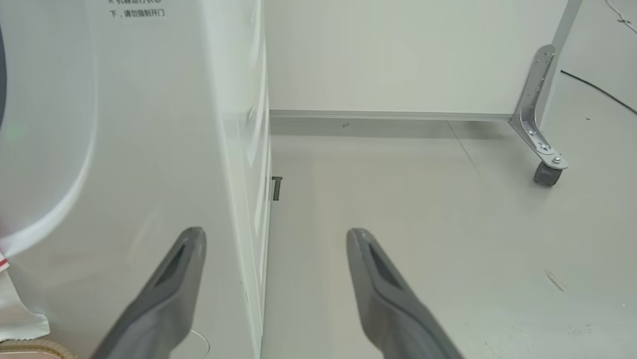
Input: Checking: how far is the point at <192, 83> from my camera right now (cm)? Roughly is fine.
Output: It's about 21 cm away.
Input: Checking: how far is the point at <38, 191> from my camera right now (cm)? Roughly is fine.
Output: It's about 26 cm away.
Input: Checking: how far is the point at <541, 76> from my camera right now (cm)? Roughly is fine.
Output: It's about 84 cm away.
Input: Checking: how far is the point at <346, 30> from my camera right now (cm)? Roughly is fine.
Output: It's about 77 cm away.
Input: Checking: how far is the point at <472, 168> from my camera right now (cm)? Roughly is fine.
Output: It's about 87 cm away.
